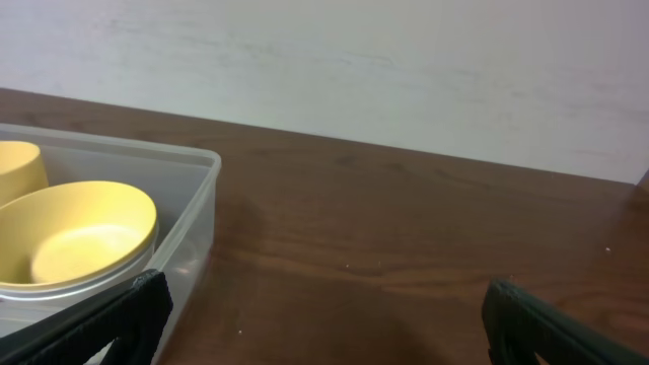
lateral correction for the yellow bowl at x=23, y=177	left
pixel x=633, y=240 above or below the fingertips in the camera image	above
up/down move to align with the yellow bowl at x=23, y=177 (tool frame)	down by 3.8 centimetres
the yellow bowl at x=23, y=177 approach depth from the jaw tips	17.2 centimetres
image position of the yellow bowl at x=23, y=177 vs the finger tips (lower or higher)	higher
